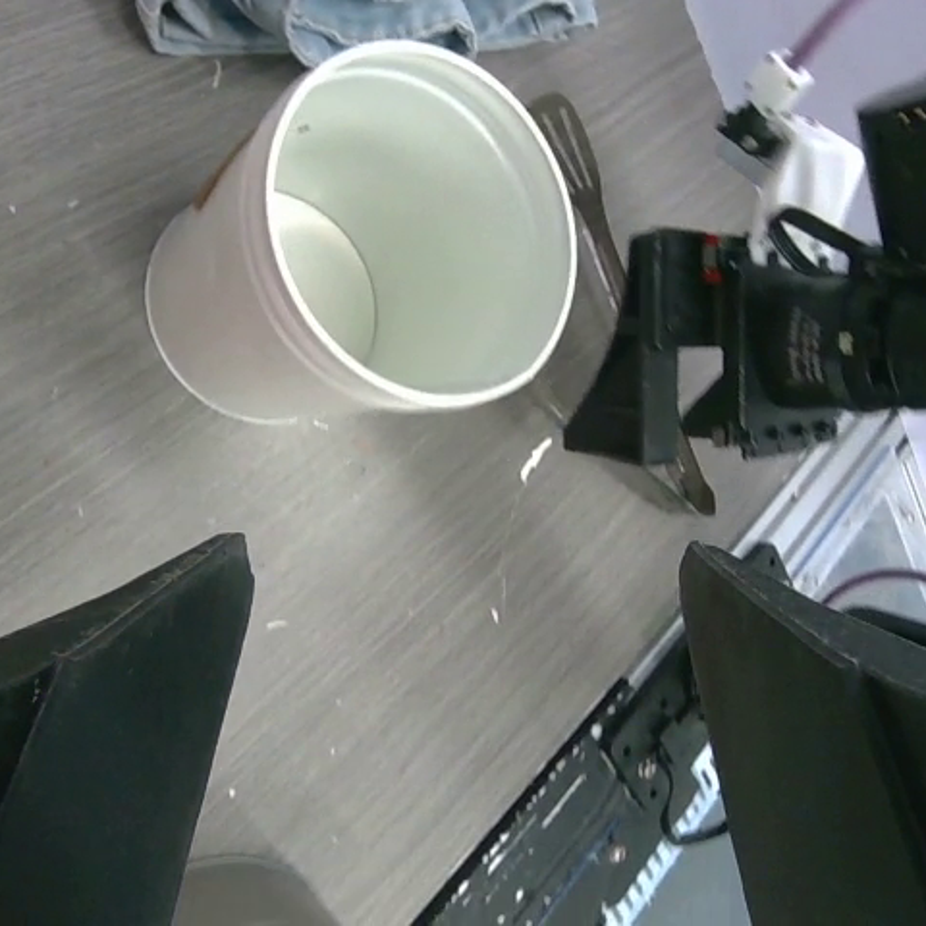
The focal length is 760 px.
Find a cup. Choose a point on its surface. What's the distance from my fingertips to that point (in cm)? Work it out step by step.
Where the fingertips would meet: at (463, 553), depth ≈ 14.9 cm
Cup: at (373, 255), depth ≈ 35.8 cm
Forward = object depth - fingertip depth = 35.8 - 14.9 = 20.9 cm
Right of the fingertips ≈ -4.6 cm
Down from the fingertips ≈ -11.7 cm
Distance = √(forward² + right² + down²) = √(20.9² + (-4.6)² + (-11.7)²) = 24.4 cm
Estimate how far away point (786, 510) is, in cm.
56.8
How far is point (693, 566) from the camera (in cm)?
14.1
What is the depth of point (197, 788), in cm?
12.1
